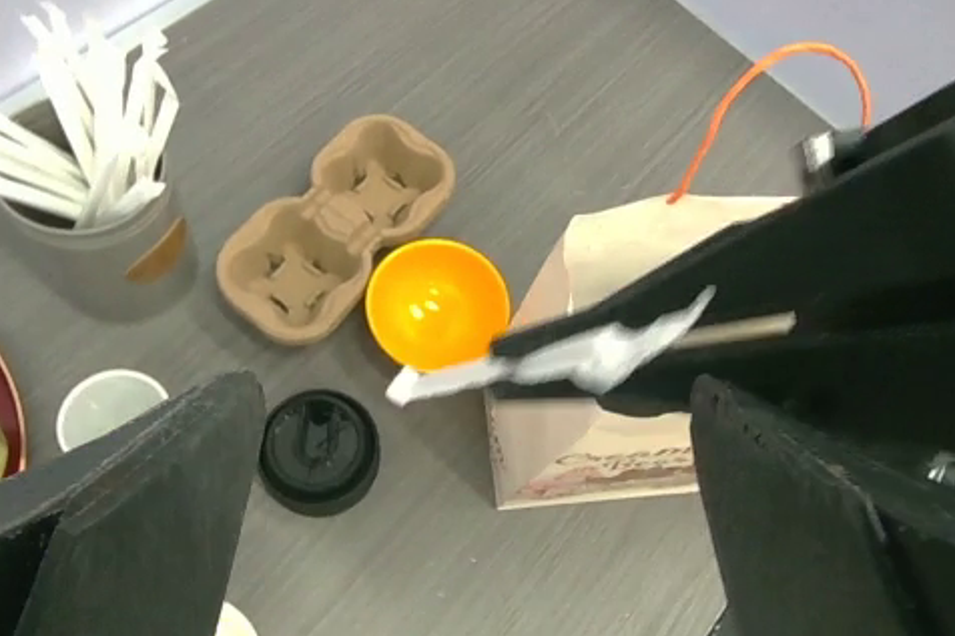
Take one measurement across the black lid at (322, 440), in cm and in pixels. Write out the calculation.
Actual size ≈ 8.7 cm
Edge pixels: (309, 513), (332, 391)
Size in the image = √((332 − 309)² + (513 − 391)²) = 124 px
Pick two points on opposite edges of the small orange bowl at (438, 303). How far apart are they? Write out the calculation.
Actual size ≈ 11.2 cm
Edge pixels: (366, 304), (508, 304)
Size in the image = 508 − 366 = 142 px
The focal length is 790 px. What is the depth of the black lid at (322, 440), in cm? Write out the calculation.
Depth = focal length × actual size ÷ size in the image = 790 × 8.7 ÷ 124 = 55.4 cm
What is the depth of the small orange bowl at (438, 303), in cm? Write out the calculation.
Depth = focal length × actual size ÷ size in the image = 790 × 11.2 ÷ 142 = 62.3 cm
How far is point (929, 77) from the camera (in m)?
0.777
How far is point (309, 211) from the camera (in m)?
0.627
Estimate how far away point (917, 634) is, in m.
0.072
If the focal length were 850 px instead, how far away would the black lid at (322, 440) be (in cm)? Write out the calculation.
Depth = focal length × actual size ÷ size in the image = 850 × 8.7 ÷ 124 = 59.6 cm
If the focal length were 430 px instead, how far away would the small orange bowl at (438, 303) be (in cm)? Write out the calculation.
Depth = focal length × actual size ÷ size in the image = 430 × 11.2 ÷ 142 = 33.9 cm
